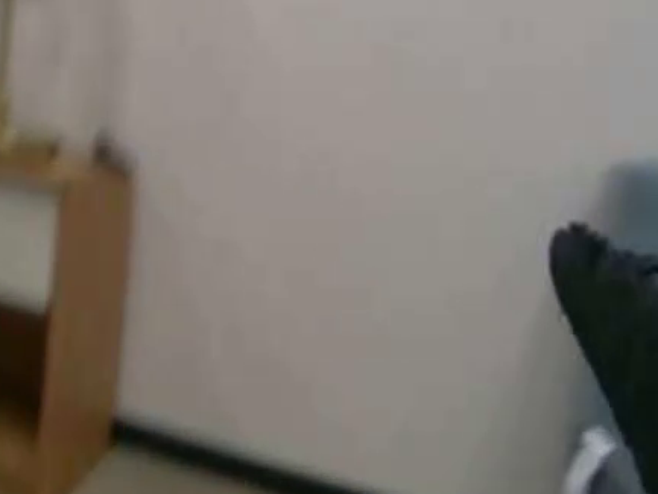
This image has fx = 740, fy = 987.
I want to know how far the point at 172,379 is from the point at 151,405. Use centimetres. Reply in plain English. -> The estimated distance from the point at 151,405 to the point at 172,379 is 6.2 cm.
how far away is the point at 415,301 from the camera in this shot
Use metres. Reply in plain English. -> The point at 415,301 has a depth from the camera of 1.402 m.
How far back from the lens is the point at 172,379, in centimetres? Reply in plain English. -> In this image, the depth of the point at 172,379 is roughly 145.3 cm.
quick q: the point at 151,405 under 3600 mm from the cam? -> yes
